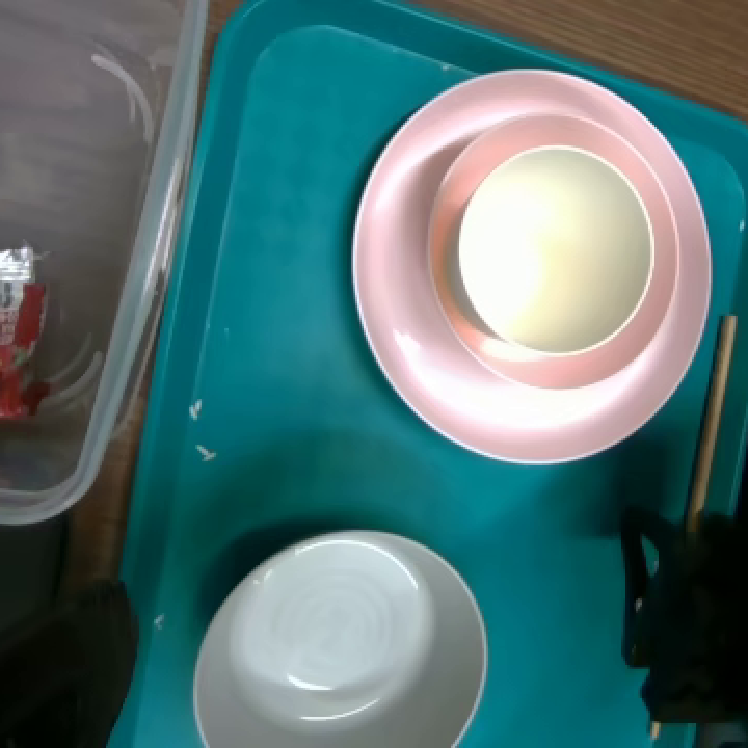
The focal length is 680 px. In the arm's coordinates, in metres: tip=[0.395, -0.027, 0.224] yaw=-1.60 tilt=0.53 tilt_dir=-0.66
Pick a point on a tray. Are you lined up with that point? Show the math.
Tray: at (327, 464)
Spot straight below the gripper: (299, 430)
Offset right in the picture: about 0.012 m
Offset up in the picture: about -0.017 m
Picture right, in the arm's axes = (cos(yaw), sin(yaw)) = (cos(-1.60), sin(-1.60)) = (-0.029, -1.000)
Picture up, in the arm's axes = (-sin(yaw), cos(yaw)) = (1.000, -0.029)
Move = offset right * picture right + offset up * picture up = 0.012 * (-0.029, -1.000) + (-0.017) * (1.000, -0.029) = (-0.017, -0.012) m
New position = tip + move = (0.395, -0.027) + (-0.017, -0.012) = (0.378, -0.039) m
Length of the move = sqrt((-0.017)^2 + (-0.012)^2) = 0.021 m
Lined up (within 0.02 m)? 0.021 >= 0.02, so no
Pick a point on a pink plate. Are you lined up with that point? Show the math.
Pink plate: at (516, 422)
Spot straight below the gripper: (299, 430)
Offset right in the picture: about 0.103 m
Offset up in the picture: about 0.002 m
Picture right, in the arm's axes = (cos(yaw), sin(yaw)) = (cos(-1.60), sin(-1.60)) = (-0.029, -1.000)
Picture up, in the arm's axes = (-sin(yaw), cos(yaw)) = (1.000, -0.029)
Move = offset right * picture right + offset up * picture up = 0.103 * (-0.029, -1.000) + 0.002 * (1.000, -0.029) = (-0.001, -0.103) m
New position = tip + move = (0.395, -0.027) + (-0.001, -0.103) = (0.394, -0.130) m
Length of the move = sqrt((-0.001)^2 + (-0.103)^2) = 0.103 m
Lined up (within 0.02 m)? 0.103 >= 0.02, so no
